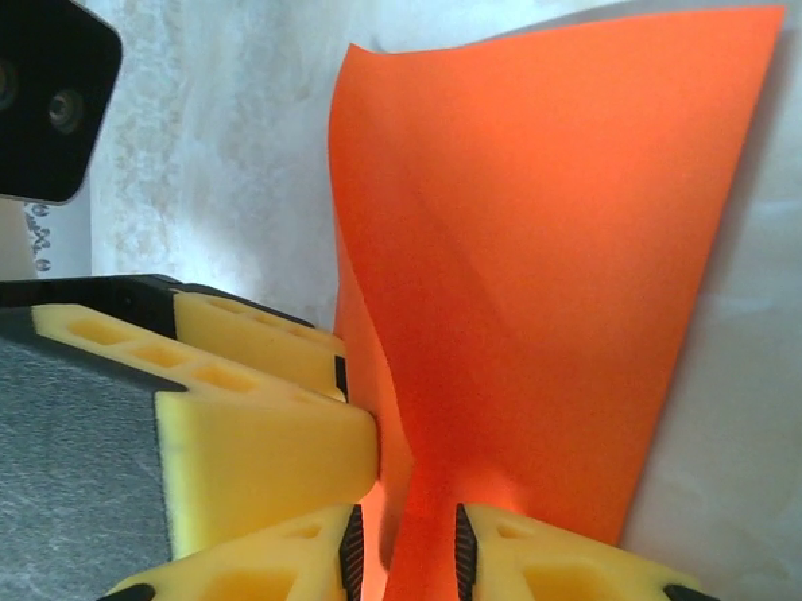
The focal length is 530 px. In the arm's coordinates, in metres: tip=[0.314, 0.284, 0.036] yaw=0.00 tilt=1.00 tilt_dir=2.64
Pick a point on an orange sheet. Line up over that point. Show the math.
Orange sheet: pixel (531, 182)
Where the gripper would land: (494, 503)
Gap right in the image ≈ 0.011 m
Gap up in the image ≈ 0.062 m
Image right, in the arm's axes = (cos(yaw), sin(yaw)) = (cos(0.00), sin(0.00)) = (1.000, 0.000)
Image up, in the arm's axes = (-sin(yaw), cos(yaw)) = (0.000, 1.000)
Move = gap right × image right + gap up × image up = 0.011 × (1.000, 0.000) + 0.062 × (0.000, 1.000) = (0.011, 0.062) m
New position = tip + move = (0.314, 0.284) + (0.011, 0.062) = (0.325, 0.346) m
Length of the move = √(0.011² + 0.062²) = 0.063 m
Lined up already (within 0.02 m)? 0.063 ≥ 0.02, so no
